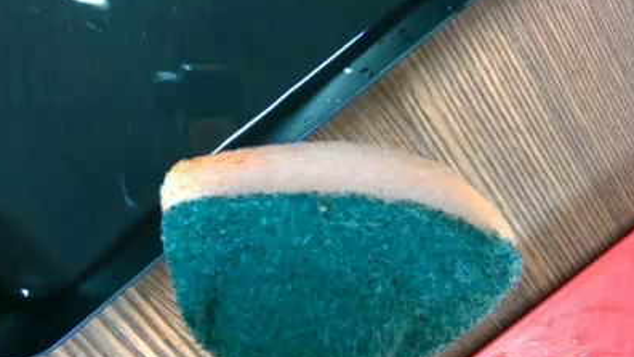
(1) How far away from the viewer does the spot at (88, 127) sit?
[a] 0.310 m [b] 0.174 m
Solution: b
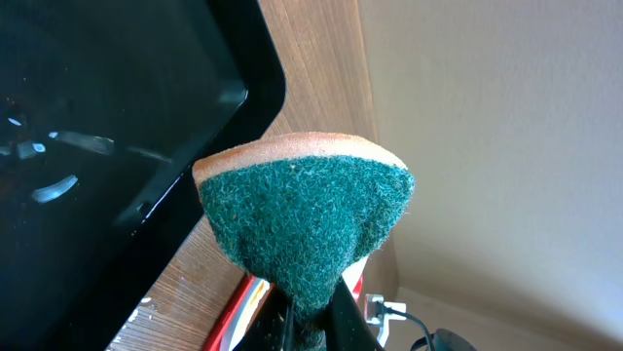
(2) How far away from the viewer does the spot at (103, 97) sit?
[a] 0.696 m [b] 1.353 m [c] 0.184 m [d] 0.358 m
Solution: c
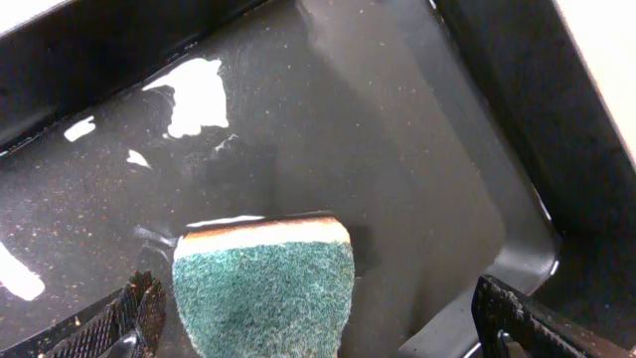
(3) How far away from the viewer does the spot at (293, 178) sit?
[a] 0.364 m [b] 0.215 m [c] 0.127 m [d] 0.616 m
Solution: c
